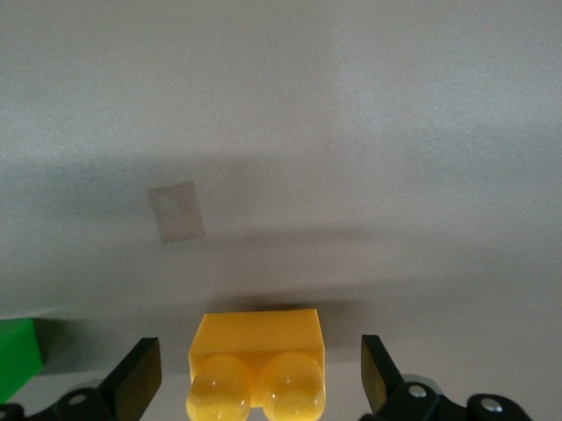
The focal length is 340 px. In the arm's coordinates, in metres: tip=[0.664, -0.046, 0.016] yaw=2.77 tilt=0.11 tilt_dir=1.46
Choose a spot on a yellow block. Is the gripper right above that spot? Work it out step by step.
Yellow block: pixel (252, 359)
Going straight down, the gripper lands at: (262, 342)
Offset right in the image ~ -0.004 m
Offset up in the image ~ -0.004 m
Image right, in the arm's axes = (cos(yaw), sin(yaw)) = (cos(2.77), sin(2.77)) = (-0.932, 0.363)
Image up, in the arm's axes = (-sin(yaw), cos(yaw)) = (-0.363, -0.932)
Move = offset right * image right + offset up * image up = -0.004 * (-0.932, 0.363) + (-0.004) * (-0.363, -0.932) = (0.005, 0.002) m
New position = tip + move = (0.664, -0.046) + (0.005, 0.002) = (0.669, -0.044) m
Length of the move = sqrt(0.005**2 + 0.002**2) = 0.005 m
Lined up (within 0.02 m)? 0.005 < 0.02, so yes
